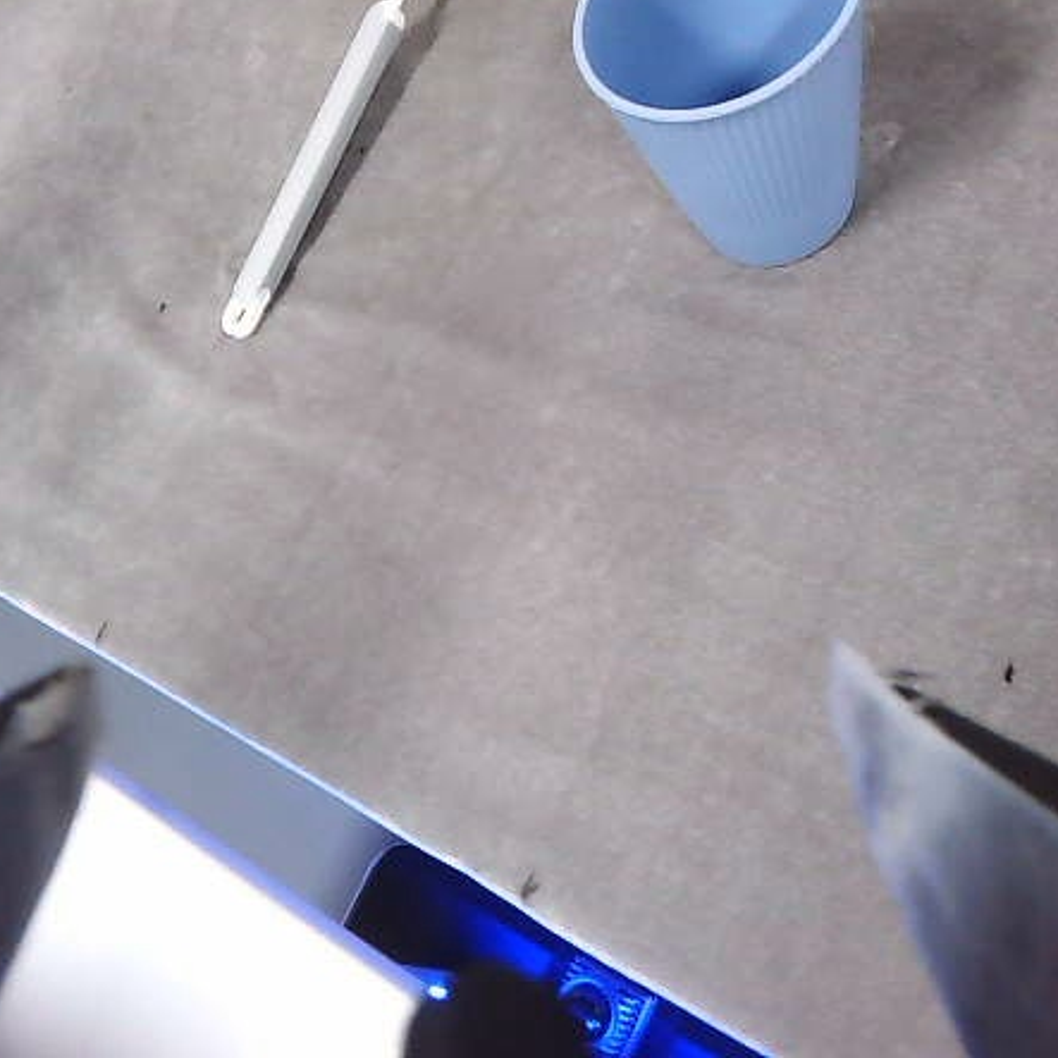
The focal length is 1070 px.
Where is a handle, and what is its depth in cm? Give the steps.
Pixel: (380, 29)
Edges: (229, 335), (393, 6)
Size in the image = √((393 - 229)² + (335 - 6)²) = 368 px
Actual size ≈ 16.6 cm
Distance = focal length · actual size / size in the image = 1070 · 16.6 / 368 = 48.3 cm
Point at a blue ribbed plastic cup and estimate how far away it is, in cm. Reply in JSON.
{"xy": [715, 17], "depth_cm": 36.1}
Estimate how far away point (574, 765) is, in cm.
36.3
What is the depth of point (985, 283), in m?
0.359
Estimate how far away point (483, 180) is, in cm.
46.1
